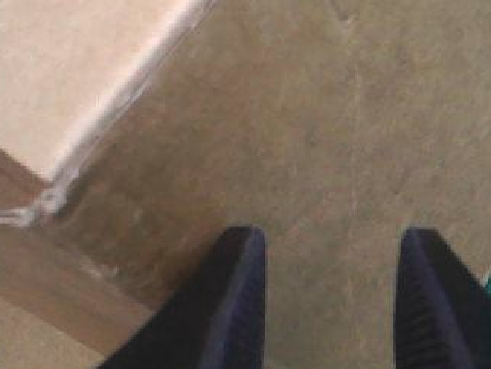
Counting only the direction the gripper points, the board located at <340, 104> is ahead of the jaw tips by 1.4 centimetres.
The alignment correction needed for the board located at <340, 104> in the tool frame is 0.2 centimetres to the right and 2.5 centimetres up.
